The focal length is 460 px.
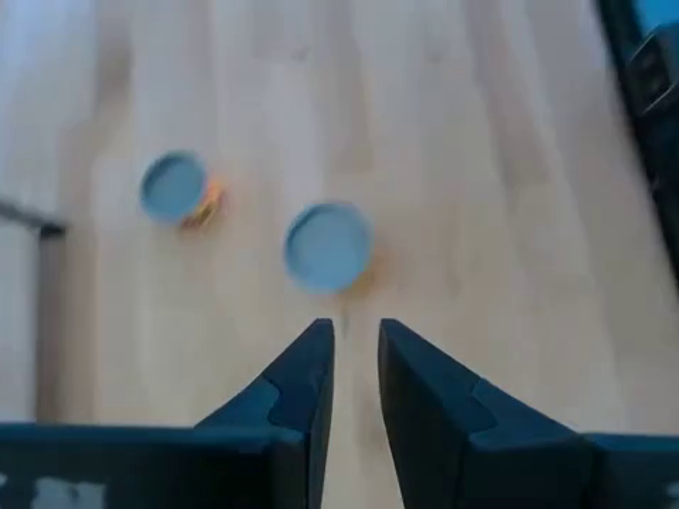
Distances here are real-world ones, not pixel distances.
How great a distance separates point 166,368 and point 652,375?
375 mm

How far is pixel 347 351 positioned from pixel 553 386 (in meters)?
0.151

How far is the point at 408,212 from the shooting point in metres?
0.378

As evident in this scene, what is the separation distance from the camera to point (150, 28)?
0.473m

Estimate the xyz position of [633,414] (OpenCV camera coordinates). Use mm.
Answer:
(199, 109, 320)

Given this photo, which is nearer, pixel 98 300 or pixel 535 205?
pixel 535 205

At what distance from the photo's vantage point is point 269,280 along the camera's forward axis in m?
0.392

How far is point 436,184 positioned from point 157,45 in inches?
12.78

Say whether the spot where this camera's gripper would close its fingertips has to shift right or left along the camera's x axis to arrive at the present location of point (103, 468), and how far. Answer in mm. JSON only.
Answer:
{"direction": "left", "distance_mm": 22}

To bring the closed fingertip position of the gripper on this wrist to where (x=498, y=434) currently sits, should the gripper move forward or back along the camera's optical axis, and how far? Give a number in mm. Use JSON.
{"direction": "back", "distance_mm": 52}

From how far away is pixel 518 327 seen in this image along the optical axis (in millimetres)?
345

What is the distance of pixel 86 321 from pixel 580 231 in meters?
0.433

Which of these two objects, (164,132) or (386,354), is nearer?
(386,354)

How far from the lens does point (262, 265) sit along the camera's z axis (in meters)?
0.396

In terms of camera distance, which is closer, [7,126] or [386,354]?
[386,354]

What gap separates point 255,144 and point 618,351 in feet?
1.092

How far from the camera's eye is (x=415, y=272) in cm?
36.8

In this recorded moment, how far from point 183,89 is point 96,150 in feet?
0.363

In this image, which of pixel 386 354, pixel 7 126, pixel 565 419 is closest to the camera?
pixel 386 354

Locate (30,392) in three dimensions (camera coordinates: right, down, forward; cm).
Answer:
(-26.7, 11.9, 37.5)

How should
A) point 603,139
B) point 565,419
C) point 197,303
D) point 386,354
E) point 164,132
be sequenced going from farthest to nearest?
point 164,132 > point 197,303 > point 603,139 > point 565,419 > point 386,354

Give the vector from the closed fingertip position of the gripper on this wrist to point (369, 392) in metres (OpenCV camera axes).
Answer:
(0.020, 0.087, 0.248)

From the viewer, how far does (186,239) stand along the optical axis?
416 millimetres

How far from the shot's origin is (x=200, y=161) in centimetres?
39.3

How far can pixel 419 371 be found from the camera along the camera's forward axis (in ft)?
0.253

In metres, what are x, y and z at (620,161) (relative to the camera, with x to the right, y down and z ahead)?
(0.209, -0.069, 0.354)

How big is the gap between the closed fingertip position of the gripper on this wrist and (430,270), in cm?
26.5
